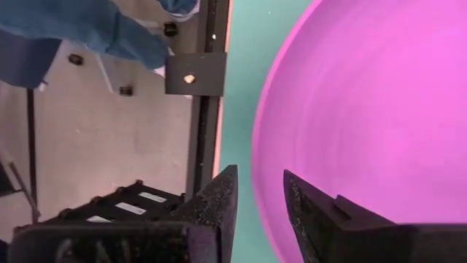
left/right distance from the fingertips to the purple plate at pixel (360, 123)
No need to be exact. right: 6 centimeters
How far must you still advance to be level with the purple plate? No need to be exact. 3 centimeters
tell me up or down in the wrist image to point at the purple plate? up
